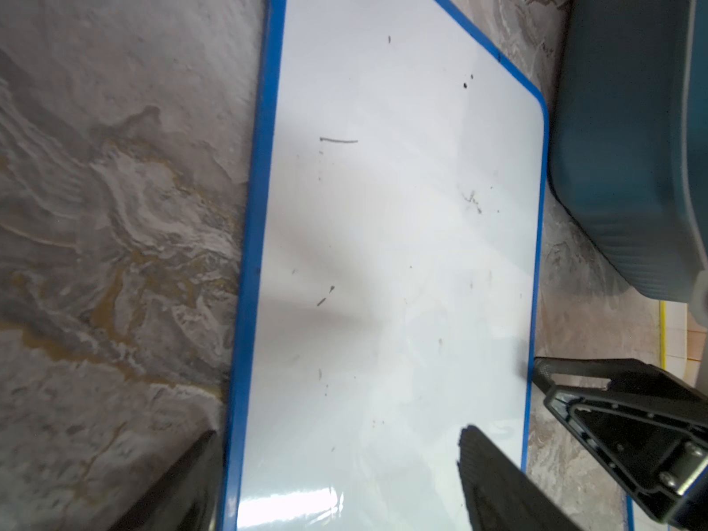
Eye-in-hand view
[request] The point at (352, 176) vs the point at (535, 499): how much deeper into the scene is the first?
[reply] approx. 6.0 cm
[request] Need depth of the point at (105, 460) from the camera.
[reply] approx. 7.7 cm
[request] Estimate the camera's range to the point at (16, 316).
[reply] approx. 6.7 cm
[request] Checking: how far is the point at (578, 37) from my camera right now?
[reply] approx. 23.1 cm
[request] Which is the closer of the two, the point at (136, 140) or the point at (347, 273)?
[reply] the point at (136, 140)
